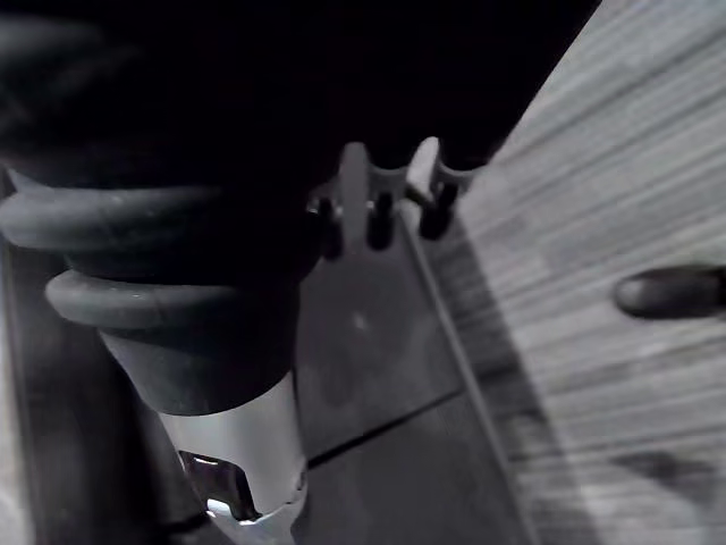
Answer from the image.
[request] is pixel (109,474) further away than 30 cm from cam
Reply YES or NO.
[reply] NO
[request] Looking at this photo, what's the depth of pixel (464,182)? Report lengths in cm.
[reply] Maybe 13.5 cm.
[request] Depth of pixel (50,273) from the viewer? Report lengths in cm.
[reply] It's about 15.3 cm away.
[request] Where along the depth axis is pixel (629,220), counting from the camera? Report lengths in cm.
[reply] That's 46.8 cm.
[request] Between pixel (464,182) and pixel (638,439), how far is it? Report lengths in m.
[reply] The distance is about 0.539 m.
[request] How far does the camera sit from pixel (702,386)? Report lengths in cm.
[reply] Roughly 42.3 cm from the viewpoint.
